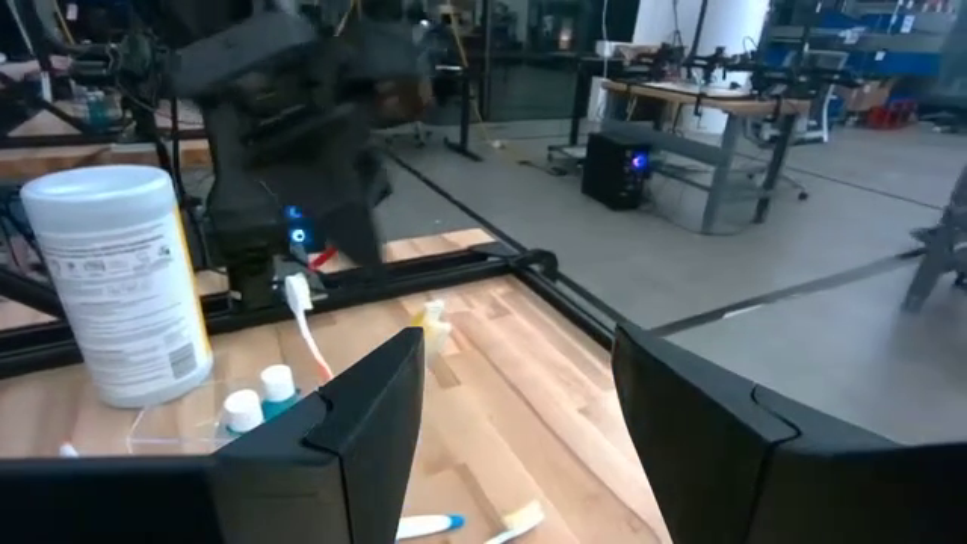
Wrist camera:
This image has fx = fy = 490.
Operator: Should a gripper that must stay clear of the white canister @ 101,209 avoid moving right from the brush @ 525,519, as seen by the camera?
[A] no [B] yes
Robot: [A]
Operator: Relative to the white canister @ 101,209, is a rightward gripper move in the camera view a move away from or toward it?
[A] toward [B] away from
Robot: [B]
